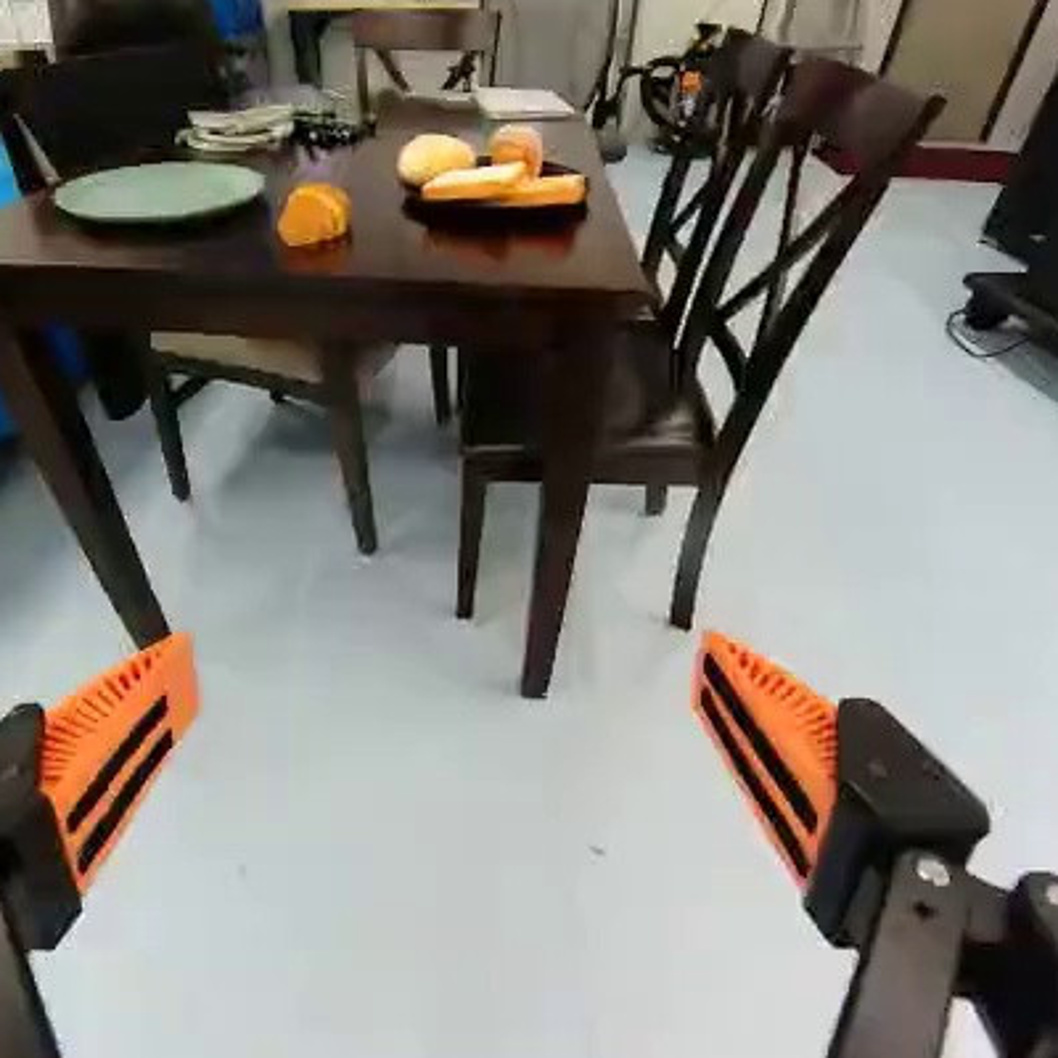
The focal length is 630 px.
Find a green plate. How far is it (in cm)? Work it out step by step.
Pixel: (157, 189)
Opposite edges: (56, 193), (260, 193)
Size in pixels = 260 - 56 = 204 px
Physical size ≈ 26.1 cm
Depth = focal length · physical size / size in pixels = 630 · 26.1 / 204 = 80.6 cm
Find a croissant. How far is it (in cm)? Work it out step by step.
Pixel: (313, 215)
Opposite edges: (281, 214), (350, 214)
Size in pixels = 350 - 281 = 69 px
Physical size ≈ 7.6 cm
Depth = focal length · physical size / size in pixels = 630 · 7.6 / 69 = 69.4 cm
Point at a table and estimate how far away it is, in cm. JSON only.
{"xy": [178, 247], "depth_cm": 68.9}
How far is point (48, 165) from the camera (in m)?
0.92
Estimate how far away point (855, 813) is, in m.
0.11
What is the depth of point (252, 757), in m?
0.99
